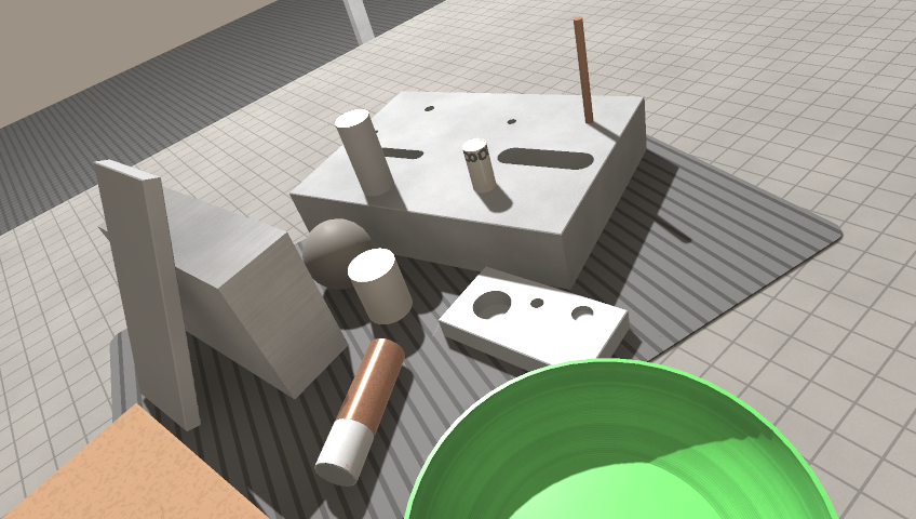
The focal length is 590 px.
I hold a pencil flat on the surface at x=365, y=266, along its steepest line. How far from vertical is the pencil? 90 deg
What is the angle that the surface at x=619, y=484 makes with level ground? 0 deg
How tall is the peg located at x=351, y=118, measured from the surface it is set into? 5 cm
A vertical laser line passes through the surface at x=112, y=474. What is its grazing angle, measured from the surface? 90 deg
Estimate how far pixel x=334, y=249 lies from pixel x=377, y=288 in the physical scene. 4 cm
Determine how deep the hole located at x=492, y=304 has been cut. 1 cm
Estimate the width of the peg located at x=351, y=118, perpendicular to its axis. 2 cm
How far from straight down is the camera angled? 51 deg
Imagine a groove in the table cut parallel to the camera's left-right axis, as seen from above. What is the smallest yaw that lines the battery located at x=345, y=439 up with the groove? 76 deg
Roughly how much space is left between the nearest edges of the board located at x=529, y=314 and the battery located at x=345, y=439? 2 cm
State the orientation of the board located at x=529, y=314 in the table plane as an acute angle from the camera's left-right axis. 37 deg
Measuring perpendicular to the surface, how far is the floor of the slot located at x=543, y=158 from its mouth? 1 cm
